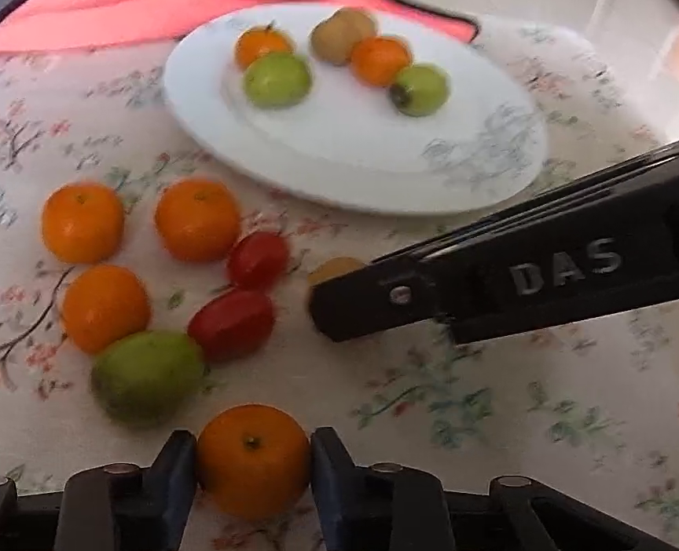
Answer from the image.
farther from camera (the surface at (273, 302) vs the surface at (177, 484)): the surface at (273, 302)
the surface at (373, 10) vs the surface at (239, 224) depth delta: 0.166 metres
the surface at (106, 149) distance from lens: 0.252 metres
the surface at (552, 265) depth (from camera): 0.097 metres
3D distance between the surface at (239, 224) and the surface at (177, 484): 0.120 metres
